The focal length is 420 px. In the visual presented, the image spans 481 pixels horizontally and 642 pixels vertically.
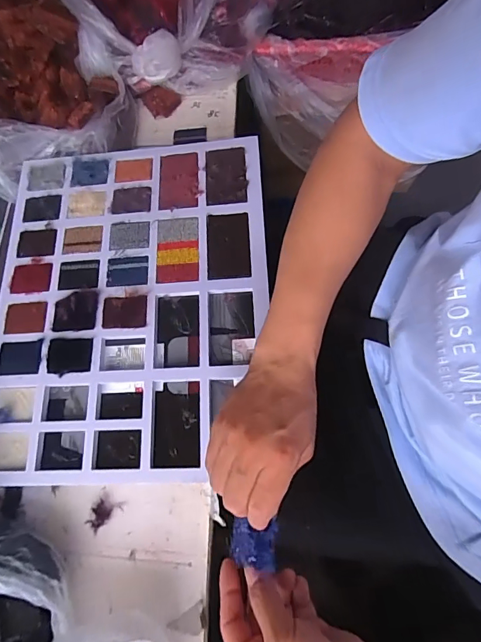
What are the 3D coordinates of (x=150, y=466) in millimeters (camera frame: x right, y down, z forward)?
(-98, 149, 466)

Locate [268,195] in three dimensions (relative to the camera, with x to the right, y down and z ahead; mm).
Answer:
(73, -347, 1090)

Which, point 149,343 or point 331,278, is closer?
point 331,278

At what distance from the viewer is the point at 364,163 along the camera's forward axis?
0.36 metres

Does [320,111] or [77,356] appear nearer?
[77,356]

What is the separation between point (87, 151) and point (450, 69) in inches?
19.55

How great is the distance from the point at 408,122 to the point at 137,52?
451 millimetres

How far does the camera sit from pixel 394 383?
431 millimetres

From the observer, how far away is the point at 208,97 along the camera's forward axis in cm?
63.8

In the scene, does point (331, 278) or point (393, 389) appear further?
point (393, 389)

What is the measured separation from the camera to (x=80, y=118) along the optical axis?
0.56m

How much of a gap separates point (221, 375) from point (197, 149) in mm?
313

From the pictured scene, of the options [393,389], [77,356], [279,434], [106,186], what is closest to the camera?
[279,434]

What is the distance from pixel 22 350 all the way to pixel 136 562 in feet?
0.90

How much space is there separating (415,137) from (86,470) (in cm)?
45.8

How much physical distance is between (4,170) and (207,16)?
0.39 metres

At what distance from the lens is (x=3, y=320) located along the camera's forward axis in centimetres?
51.8

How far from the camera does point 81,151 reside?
0.58 metres

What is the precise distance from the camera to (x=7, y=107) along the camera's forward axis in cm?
57.1

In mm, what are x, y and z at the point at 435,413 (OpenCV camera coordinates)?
(161, 72, 372)

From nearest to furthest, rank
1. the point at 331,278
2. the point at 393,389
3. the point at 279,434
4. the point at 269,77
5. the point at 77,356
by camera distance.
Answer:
1. the point at 279,434
2. the point at 331,278
3. the point at 393,389
4. the point at 77,356
5. the point at 269,77

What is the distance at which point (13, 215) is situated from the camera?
552 millimetres

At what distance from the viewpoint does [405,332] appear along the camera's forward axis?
402 mm
